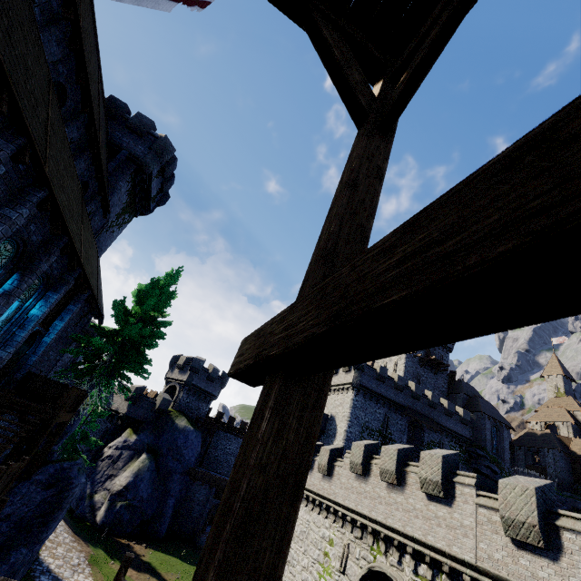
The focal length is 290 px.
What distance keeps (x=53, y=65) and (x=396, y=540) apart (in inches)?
1034

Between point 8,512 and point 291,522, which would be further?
point 8,512

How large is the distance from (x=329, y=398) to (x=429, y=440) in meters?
13.7

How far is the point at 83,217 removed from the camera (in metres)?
14.5

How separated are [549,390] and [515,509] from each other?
213ft

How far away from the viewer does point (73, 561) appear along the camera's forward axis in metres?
18.4

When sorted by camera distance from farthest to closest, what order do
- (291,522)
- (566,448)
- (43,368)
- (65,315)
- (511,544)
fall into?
(566,448), (43,368), (65,315), (511,544), (291,522)

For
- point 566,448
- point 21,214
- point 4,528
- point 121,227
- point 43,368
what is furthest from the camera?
point 566,448

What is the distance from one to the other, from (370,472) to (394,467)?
2625 mm

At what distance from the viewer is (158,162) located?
930 inches

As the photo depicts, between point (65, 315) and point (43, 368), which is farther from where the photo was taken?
point (43, 368)

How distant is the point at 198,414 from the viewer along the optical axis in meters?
38.8

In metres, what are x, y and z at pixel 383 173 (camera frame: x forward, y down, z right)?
(2.88, -1.16, 0.92)

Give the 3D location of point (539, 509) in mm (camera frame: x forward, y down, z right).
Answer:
(10438, 7877, 8953)

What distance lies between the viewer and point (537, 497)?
10.6m

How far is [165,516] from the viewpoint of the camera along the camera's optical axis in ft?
92.8

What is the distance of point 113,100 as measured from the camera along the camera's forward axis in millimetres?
22734

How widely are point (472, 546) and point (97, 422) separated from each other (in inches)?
1580

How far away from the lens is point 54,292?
13.2 meters

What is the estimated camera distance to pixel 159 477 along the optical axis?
2958 cm

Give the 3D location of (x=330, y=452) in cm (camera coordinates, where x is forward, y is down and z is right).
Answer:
(2231, 1245, 310)

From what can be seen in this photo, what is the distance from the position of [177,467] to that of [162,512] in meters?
3.95

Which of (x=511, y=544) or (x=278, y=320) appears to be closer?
(x=278, y=320)
